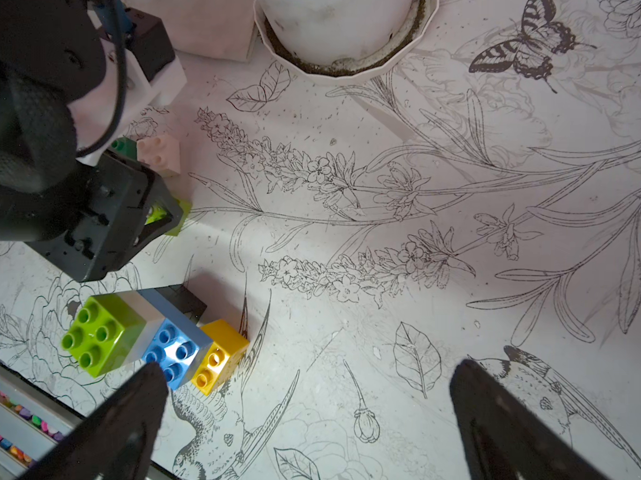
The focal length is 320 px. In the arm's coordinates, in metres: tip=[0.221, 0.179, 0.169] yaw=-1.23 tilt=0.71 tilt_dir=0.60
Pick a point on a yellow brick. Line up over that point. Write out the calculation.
Yellow brick: at (218, 355)
Spot straight below the gripper: (352, 316)
Error right in the picture ≈ -0.092 m
Error up in the picture ≈ -0.024 m
Picture right, in the arm's axes = (cos(yaw), sin(yaw)) = (cos(-1.23), sin(-1.23)) = (0.334, -0.942)
Picture up, in the arm's axes = (-sin(yaw), cos(yaw)) = (0.942, 0.334)
Move = error right × picture right + error up × picture up = -0.092 × (0.334, -0.942) + (-0.024) × (0.942, 0.334) = (-0.053, 0.079) m
New position = tip + move = (0.221, 0.179) + (-0.053, 0.079) = (0.168, 0.258) m
Length of the move = √((-0.053)² + 0.079²) = 0.095 m
Lined up before moving (within 0.02 m)? 0.095 ≥ 0.02, so no
